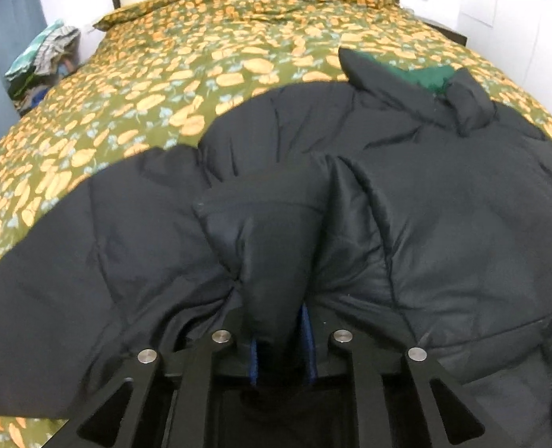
**black puffer jacket visible? (yes/no)**
yes

**Depth of the olive duvet at <202, 65> from the viewer? (Use "not visible" if it's out of view.)**
About 0.344 metres from the camera.

**What's the distance to the point at <301, 297> from the camera position?**
About 0.096 metres.

**If I'm looking through this camera, how far away is the point at <196, 354>?**
Somewhere near 0.066 metres.

